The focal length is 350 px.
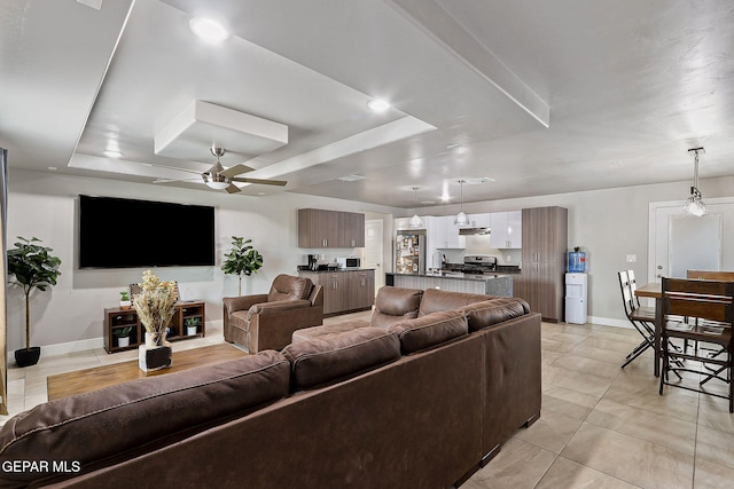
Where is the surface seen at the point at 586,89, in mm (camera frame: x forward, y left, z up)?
(2346, -1469, 1036)

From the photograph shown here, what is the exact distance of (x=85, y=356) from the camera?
436 cm

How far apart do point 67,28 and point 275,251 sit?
17.1 feet

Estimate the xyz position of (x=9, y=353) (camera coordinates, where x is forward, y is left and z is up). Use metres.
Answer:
(4.18, 4.26, -1.30)

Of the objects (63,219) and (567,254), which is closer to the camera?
(63,219)

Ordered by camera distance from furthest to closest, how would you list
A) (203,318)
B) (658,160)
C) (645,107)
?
(203,318), (658,160), (645,107)

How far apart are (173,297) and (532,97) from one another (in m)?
3.17

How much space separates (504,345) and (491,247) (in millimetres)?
5283

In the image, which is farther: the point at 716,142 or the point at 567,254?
the point at 567,254

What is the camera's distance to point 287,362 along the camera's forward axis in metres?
1.31

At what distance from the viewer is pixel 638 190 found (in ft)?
18.8

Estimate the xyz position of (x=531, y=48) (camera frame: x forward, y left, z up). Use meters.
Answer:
(1.90, -0.89, 1.06)

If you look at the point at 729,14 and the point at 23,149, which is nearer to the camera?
the point at 729,14

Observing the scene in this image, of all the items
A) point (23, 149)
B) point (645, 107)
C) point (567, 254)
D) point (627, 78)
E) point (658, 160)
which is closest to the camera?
point (627, 78)

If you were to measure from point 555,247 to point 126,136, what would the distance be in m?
6.35

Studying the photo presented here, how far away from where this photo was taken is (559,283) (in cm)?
617

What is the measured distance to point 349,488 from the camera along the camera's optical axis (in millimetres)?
1354

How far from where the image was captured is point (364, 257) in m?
9.10

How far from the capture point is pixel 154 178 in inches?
186

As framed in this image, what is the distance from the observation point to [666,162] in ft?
13.7

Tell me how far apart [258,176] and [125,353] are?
2.86 m

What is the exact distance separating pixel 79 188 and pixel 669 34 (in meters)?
6.04

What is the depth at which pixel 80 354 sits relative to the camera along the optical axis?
14.6 ft
